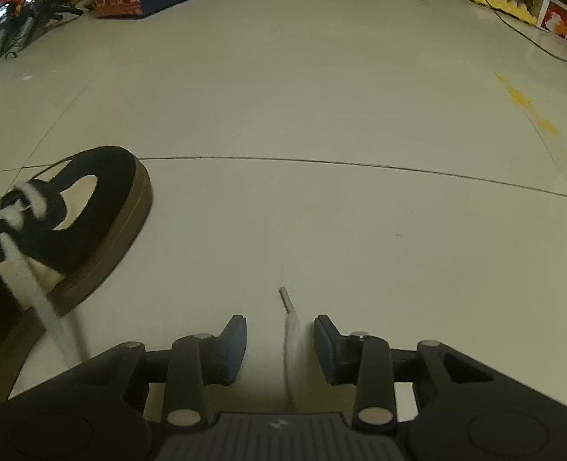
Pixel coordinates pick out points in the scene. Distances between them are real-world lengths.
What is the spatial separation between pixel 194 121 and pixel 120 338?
0.747 ft

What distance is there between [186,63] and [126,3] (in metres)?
0.342

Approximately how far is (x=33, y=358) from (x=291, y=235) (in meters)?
0.214

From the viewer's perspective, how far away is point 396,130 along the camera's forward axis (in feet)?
1.027

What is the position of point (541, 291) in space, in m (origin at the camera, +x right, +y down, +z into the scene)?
(0.219, 0.049, 0.208)

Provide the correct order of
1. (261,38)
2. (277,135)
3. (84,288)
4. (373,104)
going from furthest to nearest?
1. (261,38)
2. (373,104)
3. (277,135)
4. (84,288)

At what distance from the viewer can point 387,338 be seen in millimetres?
192

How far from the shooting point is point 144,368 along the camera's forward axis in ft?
0.261

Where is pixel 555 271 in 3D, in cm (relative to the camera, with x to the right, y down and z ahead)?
(24.9, 3.4, 21.8)

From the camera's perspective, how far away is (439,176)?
276 millimetres

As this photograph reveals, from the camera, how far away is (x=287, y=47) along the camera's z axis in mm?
428

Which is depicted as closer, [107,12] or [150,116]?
[150,116]

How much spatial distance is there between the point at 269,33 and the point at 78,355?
20.25 inches

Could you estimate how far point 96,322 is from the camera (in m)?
0.194

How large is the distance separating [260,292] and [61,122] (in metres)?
0.360

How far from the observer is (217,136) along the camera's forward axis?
303 mm

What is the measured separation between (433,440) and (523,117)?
495mm

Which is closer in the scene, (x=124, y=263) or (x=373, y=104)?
(x=124, y=263)

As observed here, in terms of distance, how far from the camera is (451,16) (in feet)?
2.059

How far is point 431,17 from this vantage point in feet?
1.952

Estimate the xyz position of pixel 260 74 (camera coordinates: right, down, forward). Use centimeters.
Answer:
(-2.8, -19.6, 37.5)

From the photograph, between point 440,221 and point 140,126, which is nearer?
point 440,221

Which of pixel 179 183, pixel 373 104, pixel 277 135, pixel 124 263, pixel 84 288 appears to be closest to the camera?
pixel 84 288
